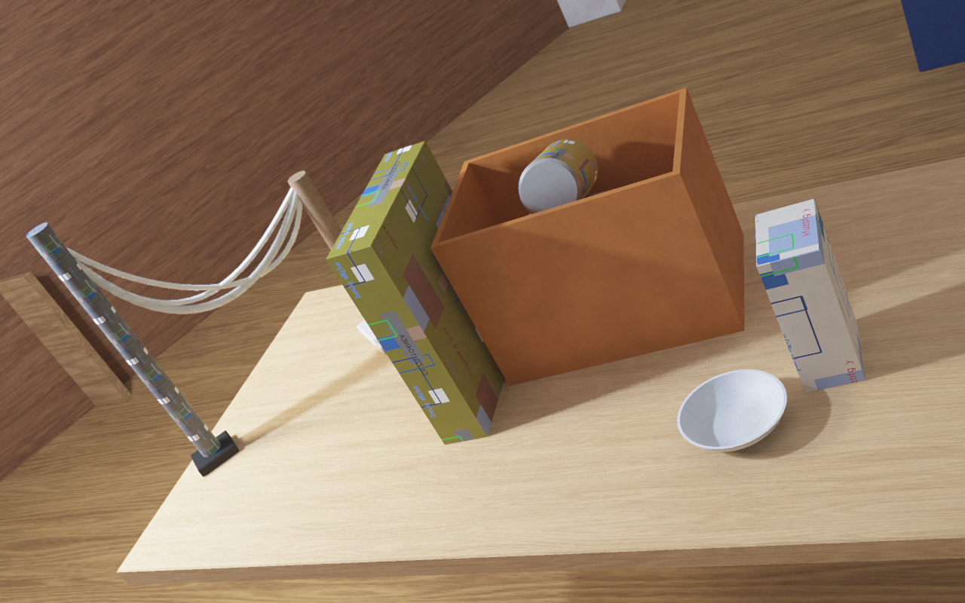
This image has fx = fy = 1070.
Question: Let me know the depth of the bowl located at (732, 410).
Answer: around 1.13 metres

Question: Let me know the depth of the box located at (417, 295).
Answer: around 1.21 metres

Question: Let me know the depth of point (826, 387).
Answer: around 1.09 metres

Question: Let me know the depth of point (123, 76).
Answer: around 3.31 metres

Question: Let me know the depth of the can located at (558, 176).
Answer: around 1.21 metres

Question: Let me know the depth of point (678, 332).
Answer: around 1.25 metres

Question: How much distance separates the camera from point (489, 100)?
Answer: around 4.04 metres

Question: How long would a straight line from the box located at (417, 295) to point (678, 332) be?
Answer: around 0.31 metres

